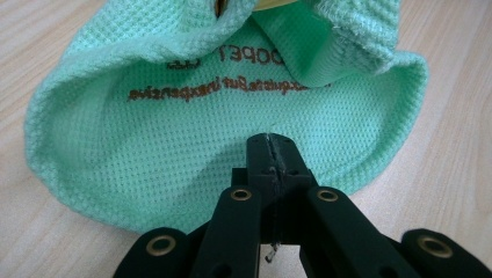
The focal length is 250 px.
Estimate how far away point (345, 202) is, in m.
0.065
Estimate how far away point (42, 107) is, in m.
0.079
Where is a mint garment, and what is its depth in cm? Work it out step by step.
Position in the image: (173, 81)
Endpoints: (27, 115), (415, 115)
Size in pixels = 415 - 27 = 388 px
Actual size ≈ 14.8 cm
Depth = focal length × actual size / size in pixels = 250 × 14.8 / 388 = 9.5 cm
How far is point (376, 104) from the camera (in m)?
0.114
